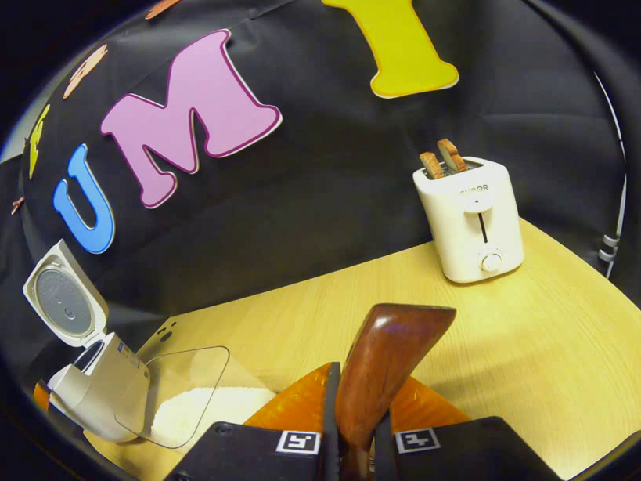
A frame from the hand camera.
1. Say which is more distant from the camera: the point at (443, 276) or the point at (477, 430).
The point at (443, 276)
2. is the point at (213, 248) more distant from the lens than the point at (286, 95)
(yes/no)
Yes
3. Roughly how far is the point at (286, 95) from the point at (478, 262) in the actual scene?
About 400 mm
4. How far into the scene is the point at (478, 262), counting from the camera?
About 282 mm
